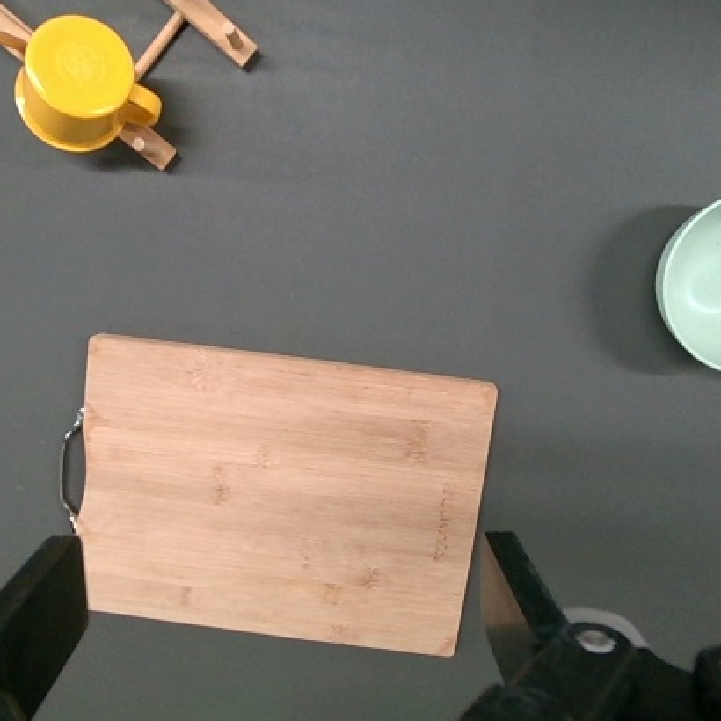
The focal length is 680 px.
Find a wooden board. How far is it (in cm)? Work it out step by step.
Location: (275, 496)
Edges: (87, 471), (475, 520)
Size in pixels = √((475 - 87)² + (520 - 471)²) = 391 px
Physical size ≈ 32.3 cm
Distance from the camera = focal length × physical size / size in pixels = 680 × 32.3 / 391 = 56.2 cm
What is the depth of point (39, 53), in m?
0.420
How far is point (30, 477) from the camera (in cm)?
58.0
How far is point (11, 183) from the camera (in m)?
0.548
